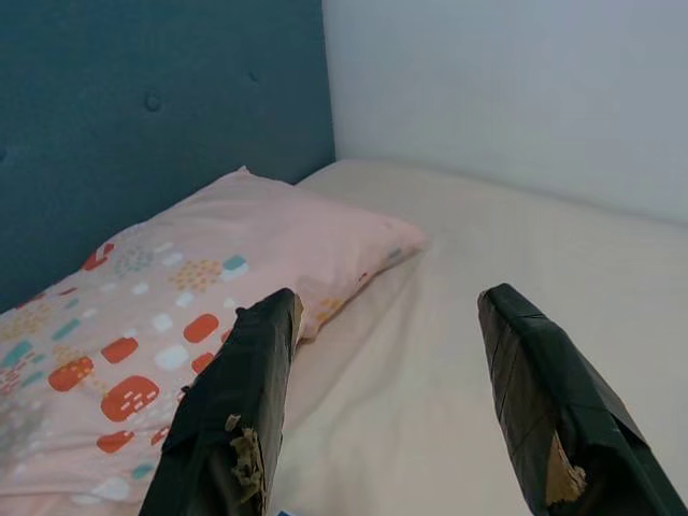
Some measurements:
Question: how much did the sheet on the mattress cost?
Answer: i can't tell the price of the sheet from a photo.

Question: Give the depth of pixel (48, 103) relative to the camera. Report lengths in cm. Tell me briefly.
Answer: 54.5 cm, roughly.

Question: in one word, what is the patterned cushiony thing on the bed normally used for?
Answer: sleeping

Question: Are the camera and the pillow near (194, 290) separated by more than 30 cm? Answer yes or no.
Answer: yes

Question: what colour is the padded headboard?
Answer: dark teal blue

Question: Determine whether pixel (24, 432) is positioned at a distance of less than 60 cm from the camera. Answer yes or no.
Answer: yes

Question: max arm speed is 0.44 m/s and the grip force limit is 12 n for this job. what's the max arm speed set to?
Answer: 0.44 m/s

